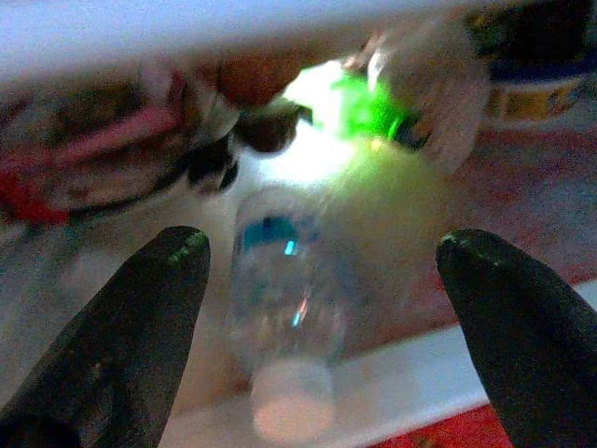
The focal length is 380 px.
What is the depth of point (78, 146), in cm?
28.1
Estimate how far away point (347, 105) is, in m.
0.364
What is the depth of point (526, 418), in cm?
6.7
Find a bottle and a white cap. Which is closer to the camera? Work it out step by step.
Bottle: at (276, 254), depth ≈ 17.4 cm
White cap: at (293, 392), depth ≈ 12.2 cm
Depths: 12.2 < 17.4
Closer: white cap
